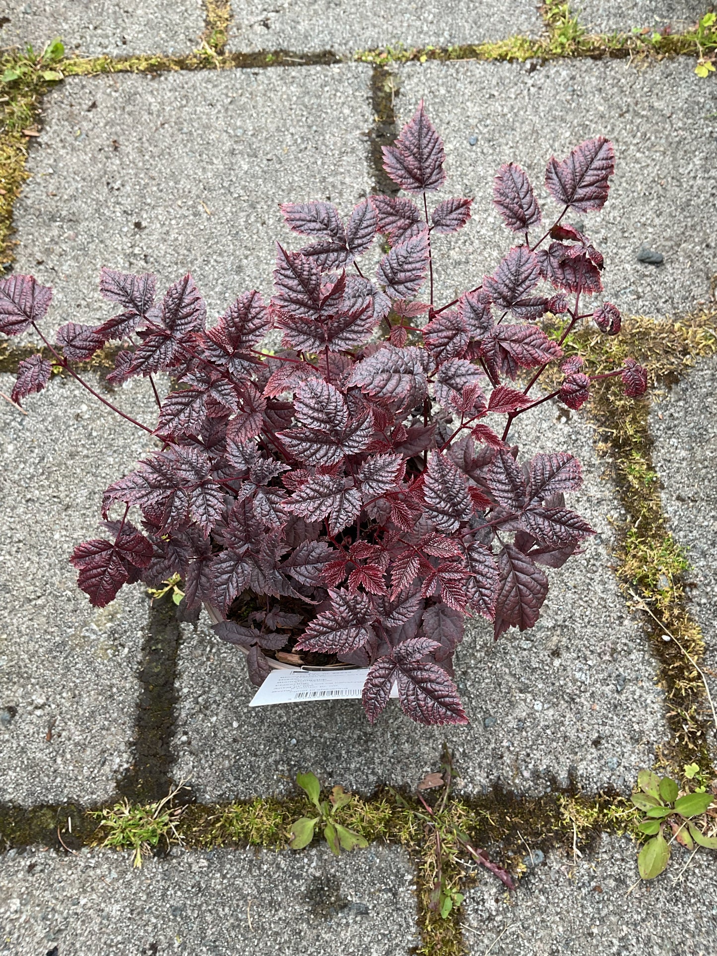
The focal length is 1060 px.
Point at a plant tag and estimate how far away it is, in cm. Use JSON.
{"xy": [311, 686], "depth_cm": 72.2}
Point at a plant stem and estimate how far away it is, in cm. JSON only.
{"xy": [85, 385], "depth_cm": 60.6}
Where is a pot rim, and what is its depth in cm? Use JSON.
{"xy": [273, 661], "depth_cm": 70.4}
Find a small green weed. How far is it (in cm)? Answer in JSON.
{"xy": [142, 825], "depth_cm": 76.9}
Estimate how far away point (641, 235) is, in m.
0.947
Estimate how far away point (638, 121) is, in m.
0.992
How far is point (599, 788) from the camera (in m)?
0.778
